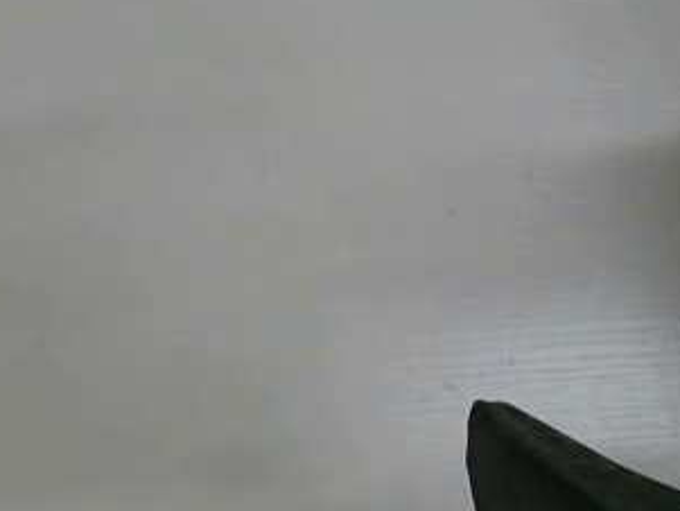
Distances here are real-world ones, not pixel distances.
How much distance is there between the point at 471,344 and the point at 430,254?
38 mm

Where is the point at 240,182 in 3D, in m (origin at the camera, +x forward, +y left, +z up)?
(0.354, 0.040, 0.029)

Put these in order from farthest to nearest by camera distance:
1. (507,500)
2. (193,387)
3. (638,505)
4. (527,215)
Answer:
(527,215) → (193,387) → (507,500) → (638,505)

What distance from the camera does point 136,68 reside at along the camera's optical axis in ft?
1.22

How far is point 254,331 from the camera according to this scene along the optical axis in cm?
33.1

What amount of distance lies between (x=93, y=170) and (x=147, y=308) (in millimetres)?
64

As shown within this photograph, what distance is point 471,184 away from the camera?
1.172 ft

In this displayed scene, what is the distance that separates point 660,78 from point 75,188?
24.0 centimetres

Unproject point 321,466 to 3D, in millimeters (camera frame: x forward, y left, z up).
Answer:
(314, 7, -76)

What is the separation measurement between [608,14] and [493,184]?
9.3 centimetres

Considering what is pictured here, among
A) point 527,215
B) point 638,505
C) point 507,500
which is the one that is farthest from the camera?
point 527,215

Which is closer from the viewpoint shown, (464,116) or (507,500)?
(507,500)

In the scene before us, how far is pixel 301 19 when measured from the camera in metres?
0.38

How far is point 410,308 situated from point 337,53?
11.5 centimetres

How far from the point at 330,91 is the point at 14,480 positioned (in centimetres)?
19.8

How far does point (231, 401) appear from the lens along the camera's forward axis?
32.1 centimetres

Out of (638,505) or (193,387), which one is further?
(193,387)

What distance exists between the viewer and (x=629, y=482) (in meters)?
0.11

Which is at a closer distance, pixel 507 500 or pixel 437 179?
pixel 507 500

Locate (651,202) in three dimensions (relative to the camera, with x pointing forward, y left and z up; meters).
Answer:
(0.357, -0.118, 0.020)

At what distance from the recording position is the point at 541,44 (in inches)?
15.04

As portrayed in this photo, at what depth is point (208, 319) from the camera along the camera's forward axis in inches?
13.07

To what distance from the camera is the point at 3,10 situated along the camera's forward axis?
38.1 cm
